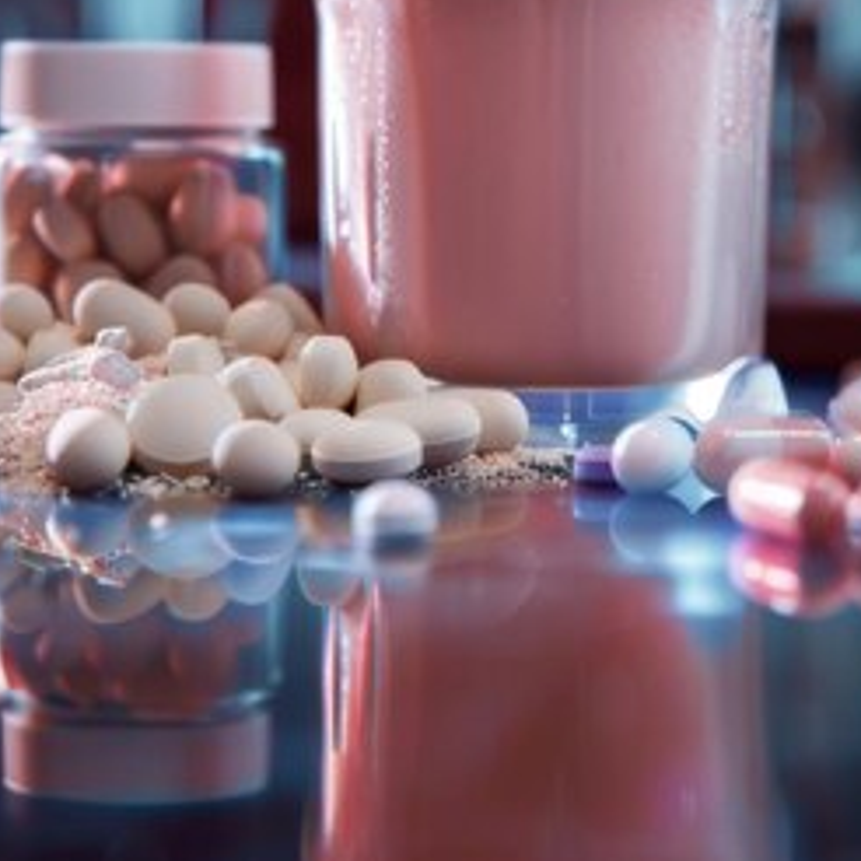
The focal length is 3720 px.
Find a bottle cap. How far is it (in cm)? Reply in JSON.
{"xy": [134, 85], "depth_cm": 63.6}
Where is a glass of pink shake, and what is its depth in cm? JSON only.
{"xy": [544, 15], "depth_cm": 60.3}
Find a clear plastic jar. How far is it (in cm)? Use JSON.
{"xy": [134, 169], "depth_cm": 64.5}
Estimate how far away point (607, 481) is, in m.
0.54
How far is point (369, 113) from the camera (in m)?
0.61
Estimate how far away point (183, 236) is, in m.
0.64
